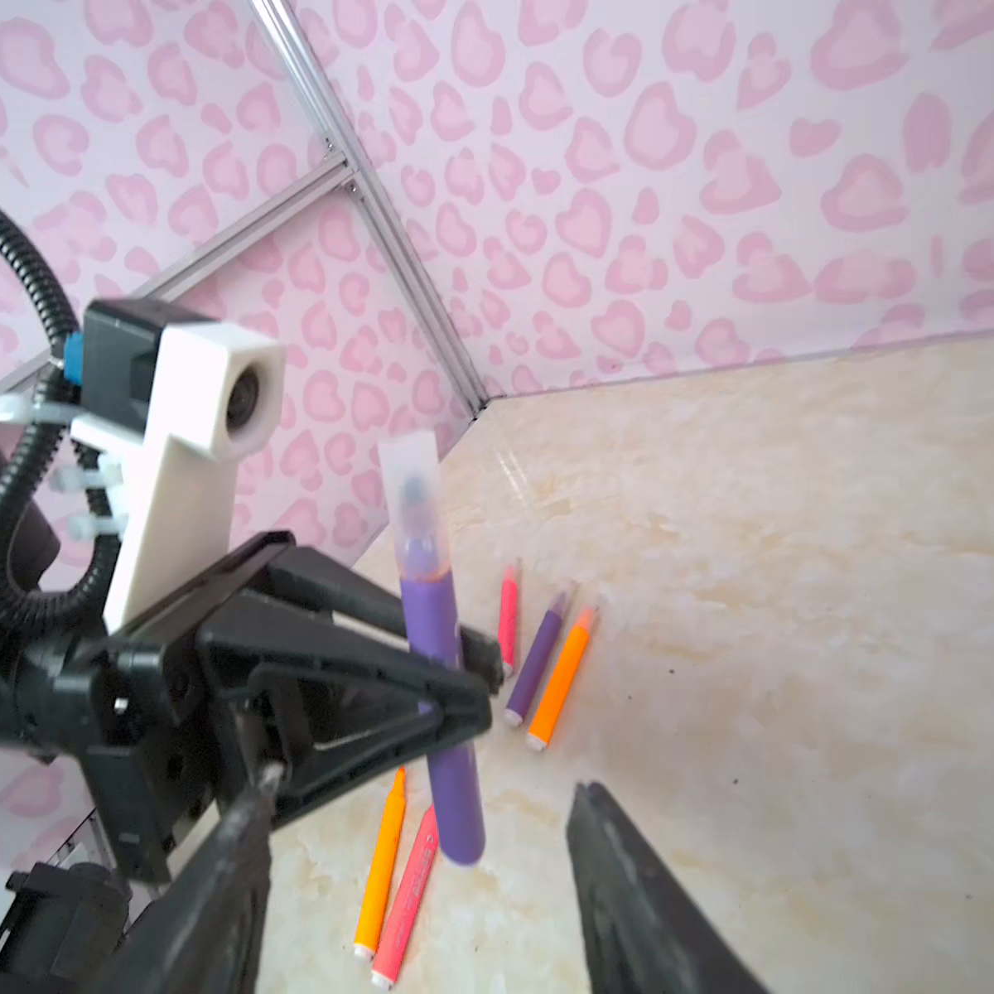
> Would it be accurate to say the pen cap located at (412, 474) is farther from the camera than the purple pen located at (550, 626)?
no
> When the gripper slides sideways to push the orange pen located at (556, 692), which side of the gripper leads, right or left, from the camera's view?
right
> Rejecting the object shown lower in the frame, which of the pen cap located at (412, 474) or the purple pen located at (550, 626) would be chosen?
the pen cap
> Trimming the image upward from its lower edge, which of the pen cap located at (412, 474) or the orange pen located at (556, 692) is the last to be trimmed off?
the pen cap
> If the arm drove the camera straight at either of the purple pen located at (550, 626) or the pen cap located at (412, 474) at the same speed, which would leave less time to stop before impact?
the pen cap
